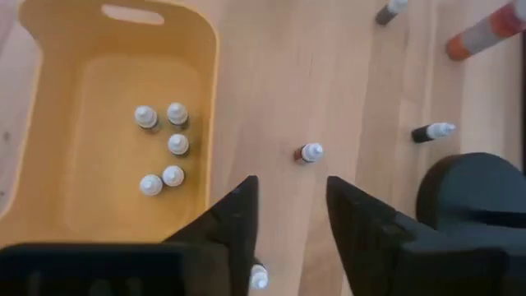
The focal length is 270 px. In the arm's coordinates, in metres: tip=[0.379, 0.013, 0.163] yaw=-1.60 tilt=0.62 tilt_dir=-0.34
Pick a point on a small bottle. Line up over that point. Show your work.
Small bottle: pixel (309, 153)
Going straight down, the gripper lands at: (238, 203)
Error right in the image ~ 0.064 m
Error up in the image ~ 0.048 m
Image right, in the arm's axes = (cos(yaw), sin(yaw)) = (cos(-1.60), sin(-1.60)) = (-0.029, -1.000)
Image up, in the arm's axes = (-sin(yaw), cos(yaw)) = (1.000, -0.029)
Move = error right * image right + error up * image up = 0.064 * (-0.029, -1.000) + 0.048 * (1.000, -0.029) = (0.046, -0.065) m
Goal = tip + move = (0.379, 0.013) + (0.046, -0.065) = (0.425, -0.052) m
Distance to move = sqrt(0.046**2 + (-0.065)**2) = 0.080 m
Lined up to begin with (within 0.02 m)? 0.080 >= 0.02, so no
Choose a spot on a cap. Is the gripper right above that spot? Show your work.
Cap: pixel (174, 173)
Going straight down, the gripper lands at: (238, 203)
Error right in the image ~ -0.060 m
Error up in the image ~ 0.024 m
Image right, in the arm's axes = (cos(yaw), sin(yaw)) = (cos(-1.60), sin(-1.60)) = (-0.029, -1.000)
Image up, in the arm's axes = (-sin(yaw), cos(yaw)) = (1.000, -0.029)
Move = error right * image right + error up * image up = -0.060 * (-0.029, -1.000) + 0.024 * (1.000, -0.029) = (0.026, 0.059) m
Goal = tip + move = (0.379, 0.013) + (0.026, 0.059) = (0.405, 0.072) m
Distance to move = sqrt(0.026**2 + 0.059**2) = 0.064 m
Lined up (within 0.02 m)? 0.064 >= 0.02, so no
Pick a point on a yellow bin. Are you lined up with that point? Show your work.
Yellow bin: pixel (128, 49)
Going straight down, the gripper lands at: (238, 203)
Error right in the image ~ -0.116 m
Error up in the image ~ 0.148 m
Image right, in the arm's axes = (cos(yaw), sin(yaw)) = (cos(-1.60), sin(-1.60)) = (-0.029, -1.000)
Image up, in the arm's axes = (-sin(yaw), cos(yaw)) = (1.000, -0.029)
Move = error right * image right + error up * image up = -0.116 * (-0.029, -1.000) + 0.148 * (1.000, -0.029) = (0.151, 0.112) m
Goal = tip + move = (0.379, 0.013) + (0.151, 0.112) = (0.530, 0.125) m
Distance to move = sqrt(0.151**2 + 0.112**2) = 0.188 m
Lined up (within 0.02 m)? 0.188 >= 0.02, so no
